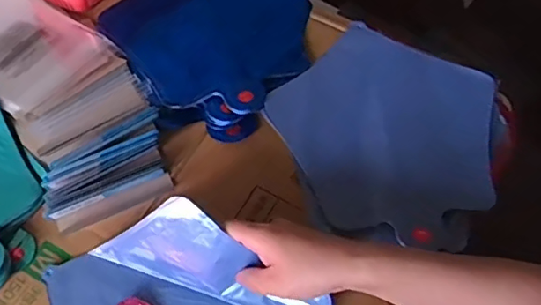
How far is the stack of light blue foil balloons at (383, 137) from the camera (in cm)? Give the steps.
Edge pixels: (265, 116), (500, 117)
Actual size ≈ 24.4 cm
Size in pixels = √((500 - 265)² + (117 - 116)²) = 235 px
Focal length ≈ 550 px
Depth = focal length · actual size / size in pixels = 550 · 24.4 / 235 = 57.1 cm
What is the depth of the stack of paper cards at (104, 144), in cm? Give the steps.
Edge pixels: (38, 160), (156, 108)
Actual size ≈ 12.6 cm
Size in pixels = √((156 - 38)² + (160 - 108)²) = 129 px
Depth = focal length · actual size / size in pixels = 550 · 12.6 / 129 = 53.7 cm
